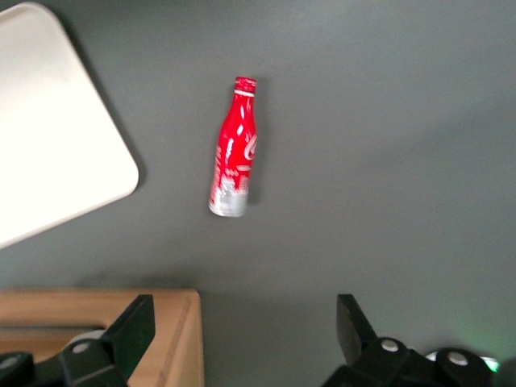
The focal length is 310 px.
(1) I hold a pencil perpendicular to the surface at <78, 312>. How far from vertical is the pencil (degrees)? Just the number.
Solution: 90
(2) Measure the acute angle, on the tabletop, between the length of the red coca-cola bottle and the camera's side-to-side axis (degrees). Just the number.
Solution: 81
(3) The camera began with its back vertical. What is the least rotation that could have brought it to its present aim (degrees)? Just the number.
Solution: 74
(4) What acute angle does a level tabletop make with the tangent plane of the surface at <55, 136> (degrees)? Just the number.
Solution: 1
